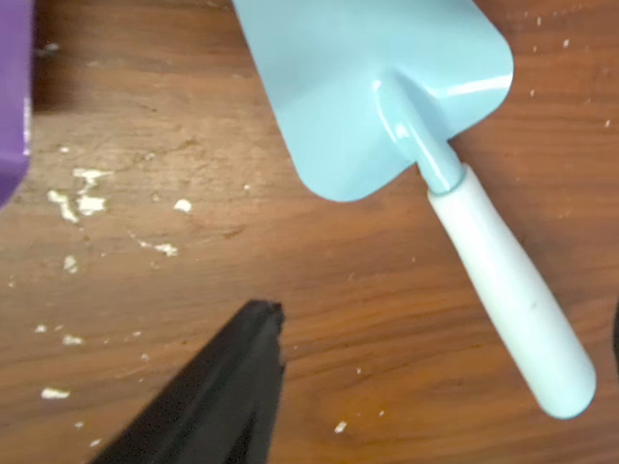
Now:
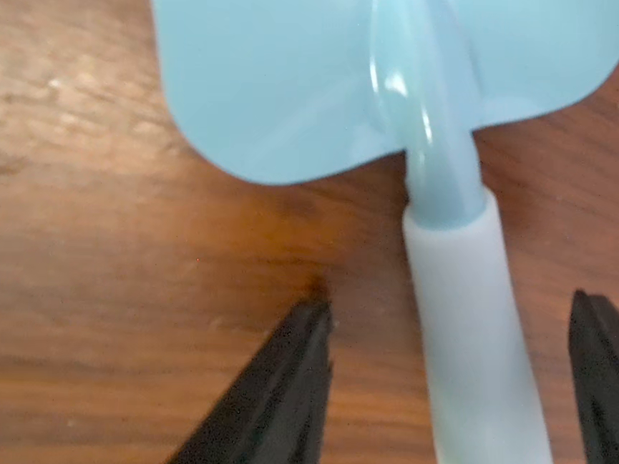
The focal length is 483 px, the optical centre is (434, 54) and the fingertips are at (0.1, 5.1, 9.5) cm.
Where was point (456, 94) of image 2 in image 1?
[430, 123]
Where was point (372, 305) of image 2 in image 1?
[429, 244]
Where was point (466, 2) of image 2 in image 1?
[418, 76]
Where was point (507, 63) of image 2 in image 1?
[452, 104]
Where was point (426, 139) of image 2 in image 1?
[423, 151]
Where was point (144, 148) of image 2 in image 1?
[293, 202]
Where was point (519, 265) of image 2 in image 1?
[503, 197]
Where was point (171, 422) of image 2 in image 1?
[342, 335]
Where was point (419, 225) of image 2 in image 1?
[436, 195]
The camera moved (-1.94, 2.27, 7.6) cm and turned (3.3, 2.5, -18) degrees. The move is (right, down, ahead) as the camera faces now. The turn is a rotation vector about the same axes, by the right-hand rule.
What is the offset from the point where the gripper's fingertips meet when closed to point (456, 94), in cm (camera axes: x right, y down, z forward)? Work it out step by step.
In image 1: (430, 123)
Lens distortion: small
Without the rotation = (430, 123) rotated by (-3.3, -2.5, 18) degrees = (383, 143)
Shift in x = 383 − 456 = -73 px
Pixels from centre = 383 − 434 = -51 px
Depth = (focal length × move right − pixels from centre × move ahead) ÷ shift = (483 × (-1.94) − (-51) × 7.6) ÷ (-73) = (-937.02 − (-387.6)) ÷ (-73) = -549.42 ÷ (-73) = 7.5 cm
Right of the camera = (x − centre x) × depth ÷ focal length = (456 − 434) × 7.5 ÷ 483 = 0.3 cm
Down from the camera = (y − centre y) × depth ÷ focal length = (94 − 54) × 7.5 ÷ 483 = 0.6 cm
Offset = (right, down, depth) − fingertips = (0.3, 0.6, 7.5) − (0.1, 5.1, 9.5) = (0.2, -4.5, -2.0) cm
Would closing now pinch that exact spot? no
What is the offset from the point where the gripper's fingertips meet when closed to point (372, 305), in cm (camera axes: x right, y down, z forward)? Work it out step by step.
In image 1: (429, 244)
Lens distortion: small, but non-square pixels can throw off triangulation
Estimated depth ≈ 10.2 cm
Right of the camera ≈ -1.3 cm
Down from the camera ≈ 5.0 cm
Offset = (right, down, depth) − fingertips = (-1.3, 5.0, 10.2) − (0.1, 5.1, 9.5) = (-1.4, -0.1, 0.7) cm
Would closing now pinch that exact spot? maybe
